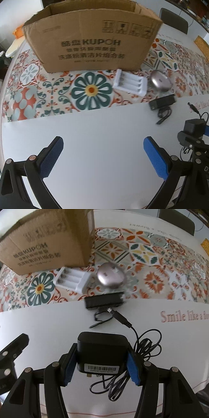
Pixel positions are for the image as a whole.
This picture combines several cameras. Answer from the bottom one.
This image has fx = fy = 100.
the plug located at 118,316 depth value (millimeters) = 119
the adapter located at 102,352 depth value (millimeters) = 91
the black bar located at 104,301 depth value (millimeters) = 161
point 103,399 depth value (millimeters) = 145
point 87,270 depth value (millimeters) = 206
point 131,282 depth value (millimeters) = 199
